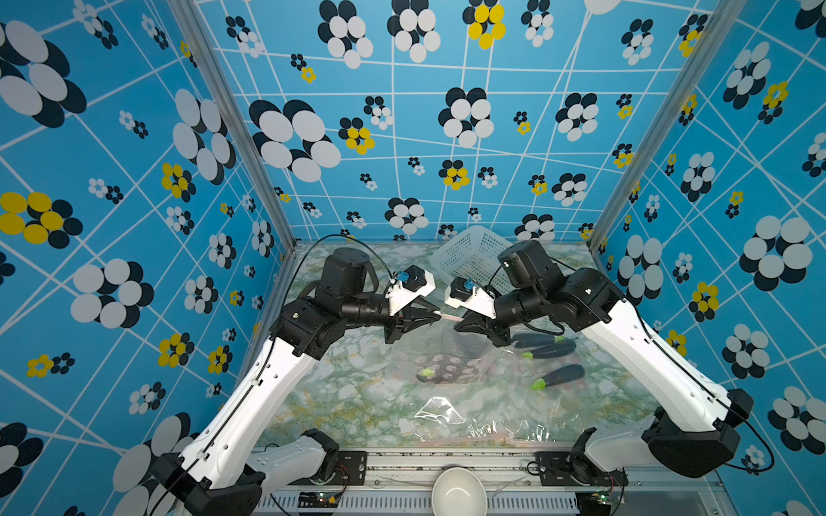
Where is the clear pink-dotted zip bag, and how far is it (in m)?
(569, 397), 0.861 m
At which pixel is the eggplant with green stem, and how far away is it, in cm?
(571, 372), 88.9 cm
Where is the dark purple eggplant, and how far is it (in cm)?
(557, 351), 91.4 cm
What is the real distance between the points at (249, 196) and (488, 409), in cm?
95.1
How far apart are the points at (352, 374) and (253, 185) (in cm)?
67.5
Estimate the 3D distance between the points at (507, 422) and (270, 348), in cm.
62.8
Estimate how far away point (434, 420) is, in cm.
82.2
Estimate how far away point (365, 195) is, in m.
1.103
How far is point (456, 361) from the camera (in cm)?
72.2
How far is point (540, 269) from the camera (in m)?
0.483
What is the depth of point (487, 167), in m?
1.031
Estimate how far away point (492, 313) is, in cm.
55.1
